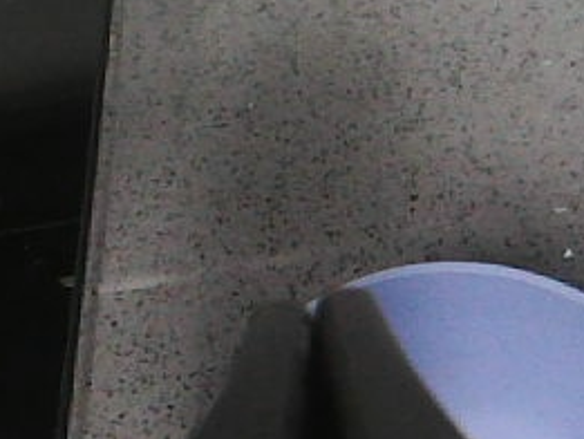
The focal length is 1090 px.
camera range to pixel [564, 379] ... 32.4 cm
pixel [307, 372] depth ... 9.7 cm
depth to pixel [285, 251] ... 40.9 cm
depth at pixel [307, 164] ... 42.2 cm
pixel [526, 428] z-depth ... 34.3 cm
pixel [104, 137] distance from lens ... 45.9 cm
